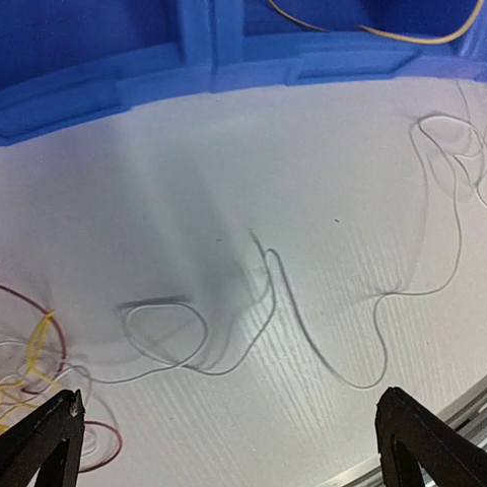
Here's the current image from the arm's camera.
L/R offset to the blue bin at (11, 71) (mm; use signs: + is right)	-136
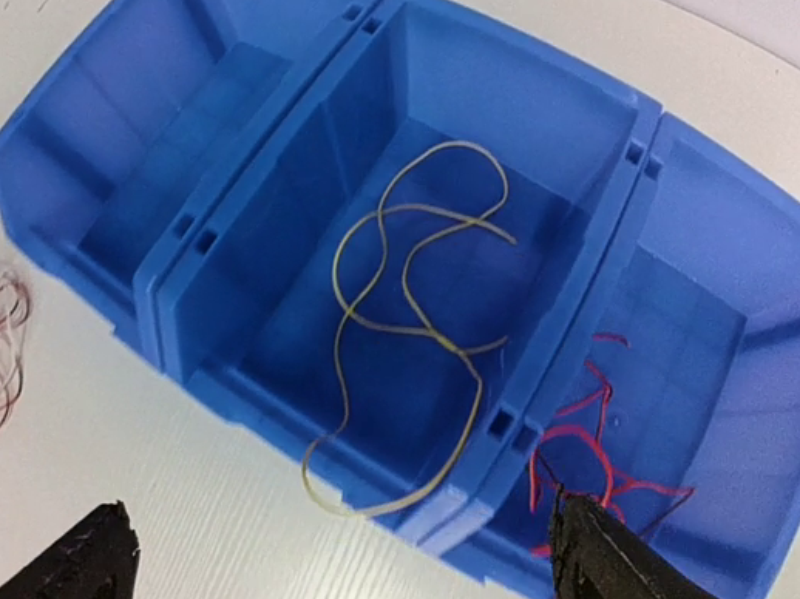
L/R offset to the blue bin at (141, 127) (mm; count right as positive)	-139
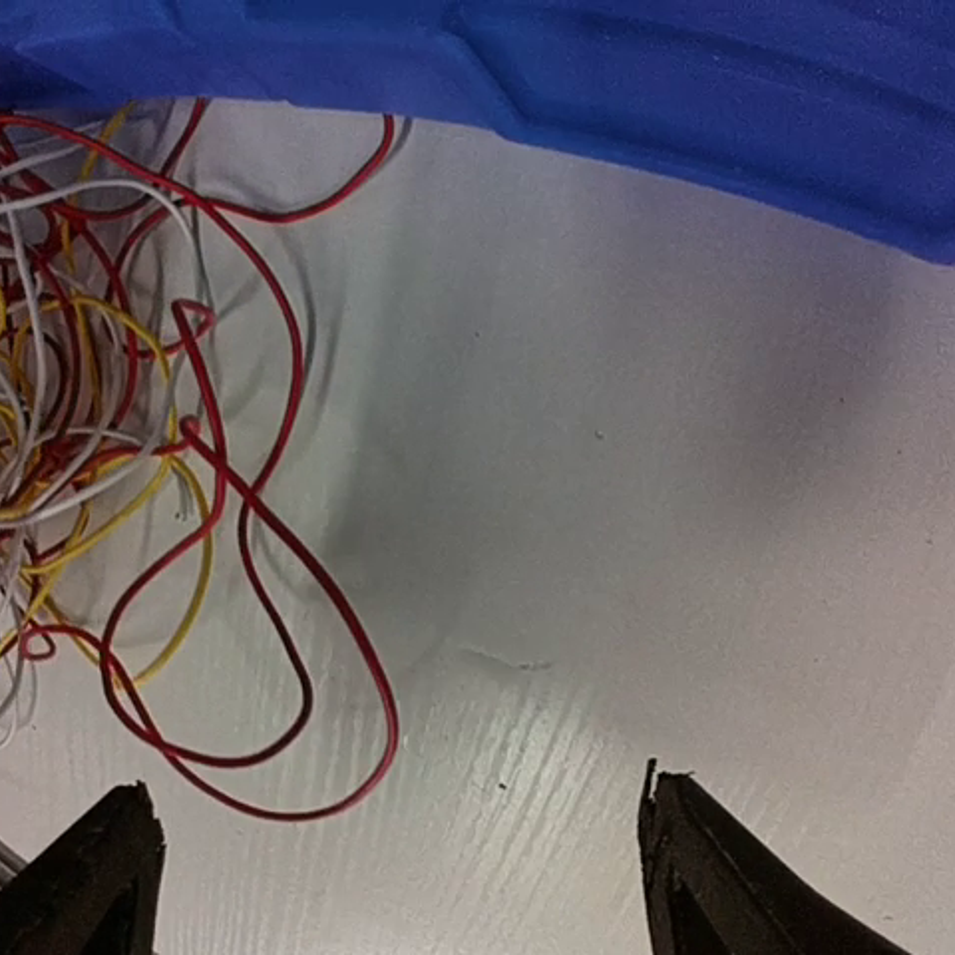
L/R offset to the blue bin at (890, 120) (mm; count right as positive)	+53
